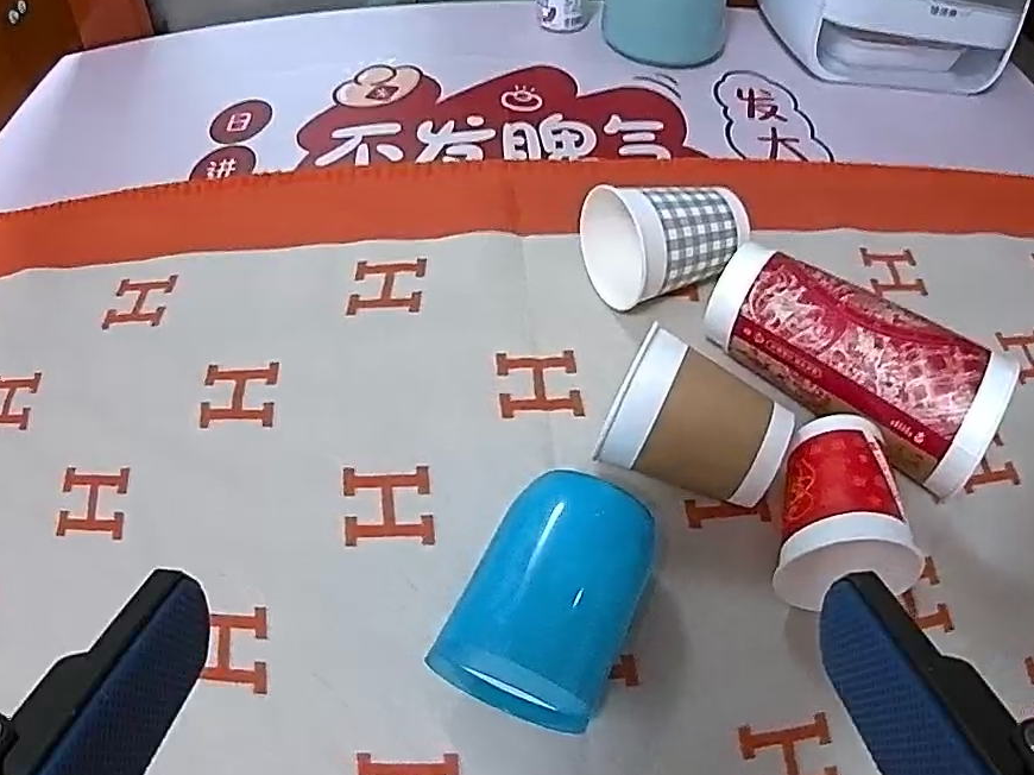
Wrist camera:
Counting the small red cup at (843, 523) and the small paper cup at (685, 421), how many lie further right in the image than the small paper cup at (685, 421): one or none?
one
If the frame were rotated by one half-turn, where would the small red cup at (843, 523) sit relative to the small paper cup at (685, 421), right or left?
left
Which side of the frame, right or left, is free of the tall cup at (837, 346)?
left
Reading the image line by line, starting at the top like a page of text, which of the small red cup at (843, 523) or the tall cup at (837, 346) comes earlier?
the tall cup
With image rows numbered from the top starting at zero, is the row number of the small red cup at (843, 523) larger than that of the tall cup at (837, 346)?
yes
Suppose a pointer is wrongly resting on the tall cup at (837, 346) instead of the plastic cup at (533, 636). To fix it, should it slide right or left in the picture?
left
